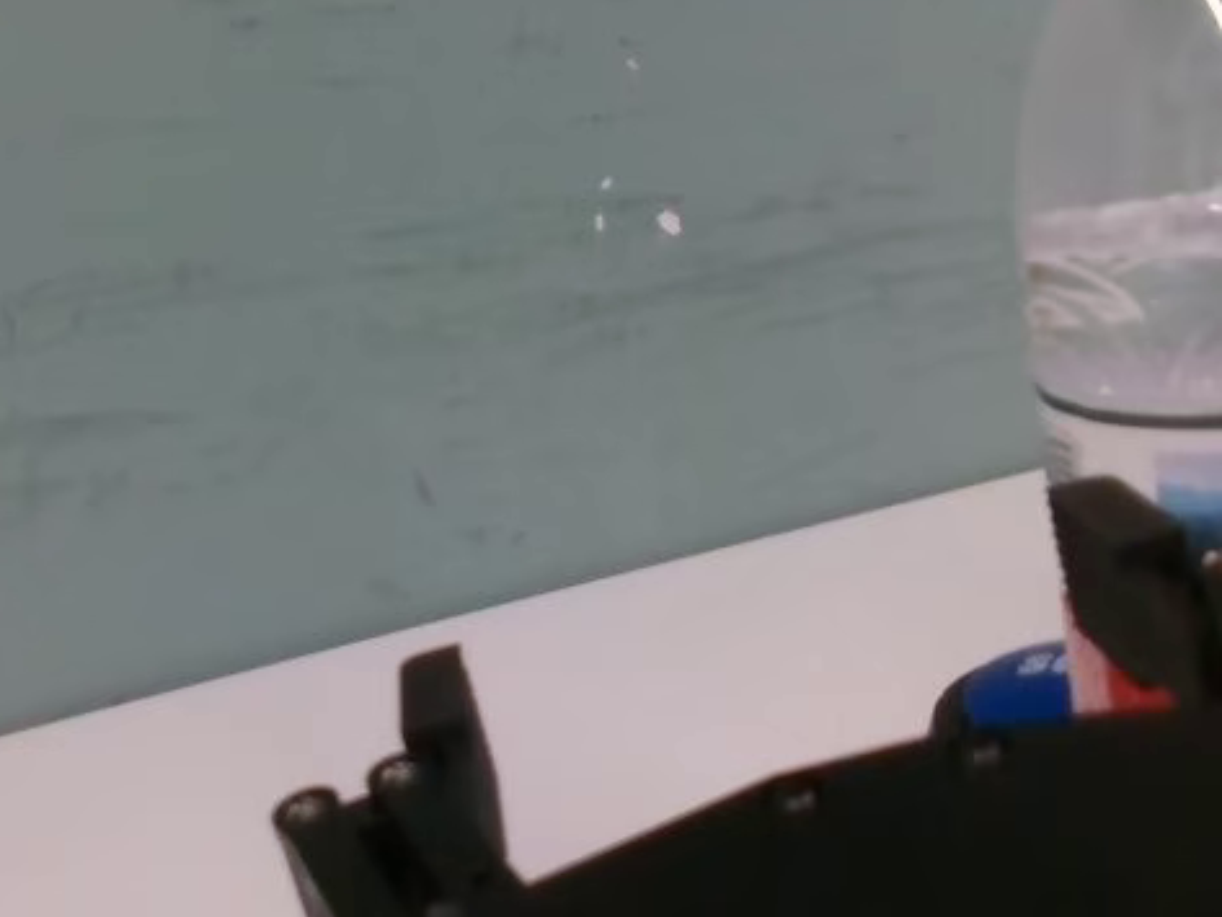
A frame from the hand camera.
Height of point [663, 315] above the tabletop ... 9 cm
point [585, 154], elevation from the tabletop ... 15 cm
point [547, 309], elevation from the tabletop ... 10 cm
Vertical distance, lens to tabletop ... 21 cm
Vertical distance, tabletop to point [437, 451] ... 6 cm
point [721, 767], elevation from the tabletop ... 0 cm
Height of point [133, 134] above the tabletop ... 19 cm
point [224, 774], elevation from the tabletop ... 0 cm
